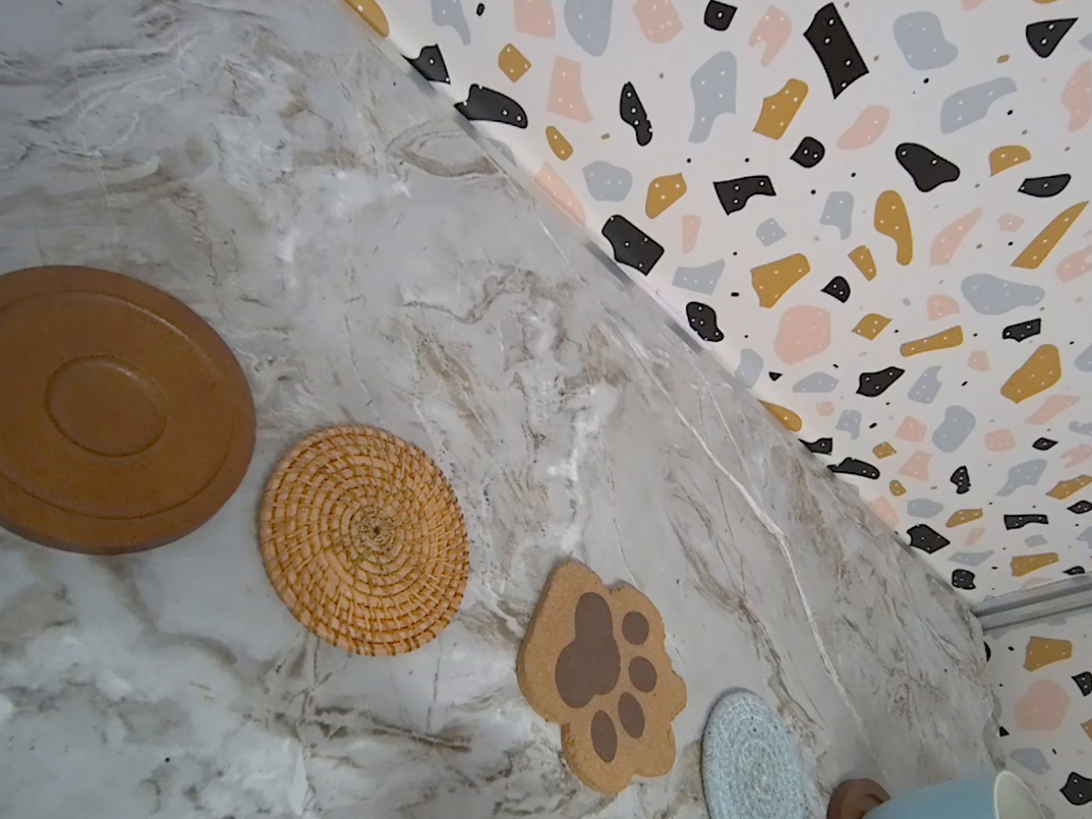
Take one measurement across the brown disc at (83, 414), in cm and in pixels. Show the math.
Actual span ≈ 10.9 cm
Edges: (55, 546), (115, 273)
Span in the image = sqrt((115 - 55)^2 + (546 - 273)^2) = 280 px
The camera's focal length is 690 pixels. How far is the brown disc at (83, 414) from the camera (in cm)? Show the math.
Distance from the camera = focal length * actual span / span in the image = 690 * 10.9 / 280 = 26.9 cm
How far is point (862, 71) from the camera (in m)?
0.461
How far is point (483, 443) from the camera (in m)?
0.400
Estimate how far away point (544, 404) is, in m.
0.447
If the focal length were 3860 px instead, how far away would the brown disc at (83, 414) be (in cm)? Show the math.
Distance from the camera = focal length * actual span / span in the image = 3860 * 10.9 / 280 = 150.3 cm
